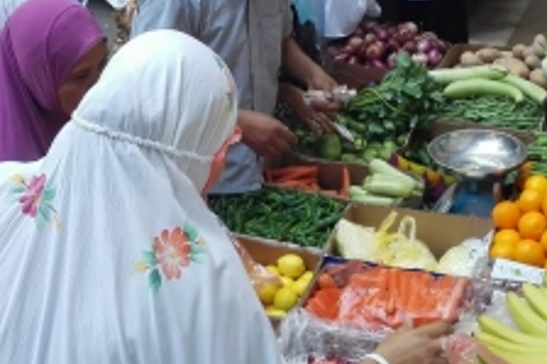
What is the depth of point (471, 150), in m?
3.958
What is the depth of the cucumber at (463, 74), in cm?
477.9
